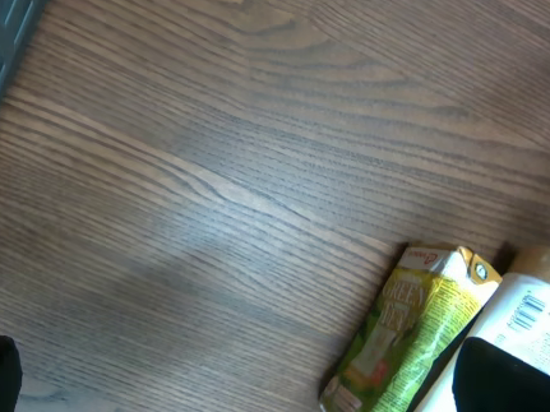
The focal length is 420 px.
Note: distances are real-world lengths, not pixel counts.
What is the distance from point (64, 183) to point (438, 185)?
26.0cm

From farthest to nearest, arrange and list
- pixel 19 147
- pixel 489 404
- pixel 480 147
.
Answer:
pixel 480 147
pixel 19 147
pixel 489 404

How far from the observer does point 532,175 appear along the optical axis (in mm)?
343

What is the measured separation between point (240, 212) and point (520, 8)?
27.4 centimetres

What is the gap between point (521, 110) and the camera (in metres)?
0.342

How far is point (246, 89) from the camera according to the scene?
0.919 ft

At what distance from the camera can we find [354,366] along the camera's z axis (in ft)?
0.901

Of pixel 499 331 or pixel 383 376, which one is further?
pixel 499 331

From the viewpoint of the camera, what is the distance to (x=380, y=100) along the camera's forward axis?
30.9 centimetres

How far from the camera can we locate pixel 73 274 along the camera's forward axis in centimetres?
24.4

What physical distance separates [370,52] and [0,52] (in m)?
0.236

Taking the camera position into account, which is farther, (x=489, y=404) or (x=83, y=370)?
(x=83, y=370)

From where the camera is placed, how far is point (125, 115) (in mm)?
257

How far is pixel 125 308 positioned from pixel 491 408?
0.221m

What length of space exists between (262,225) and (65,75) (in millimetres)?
157

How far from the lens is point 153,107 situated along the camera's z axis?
26.2 centimetres

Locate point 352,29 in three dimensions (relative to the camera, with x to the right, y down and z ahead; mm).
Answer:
(55, -125, 304)

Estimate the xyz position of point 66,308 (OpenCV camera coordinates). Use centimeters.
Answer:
(-12.8, 6.3, 24.2)

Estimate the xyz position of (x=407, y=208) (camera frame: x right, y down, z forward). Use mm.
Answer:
(95, 2, 311)

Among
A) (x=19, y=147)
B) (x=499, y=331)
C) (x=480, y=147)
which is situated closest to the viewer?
(x=19, y=147)

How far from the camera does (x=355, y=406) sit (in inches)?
9.74

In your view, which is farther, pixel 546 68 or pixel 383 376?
pixel 546 68

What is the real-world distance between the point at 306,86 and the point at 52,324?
228mm
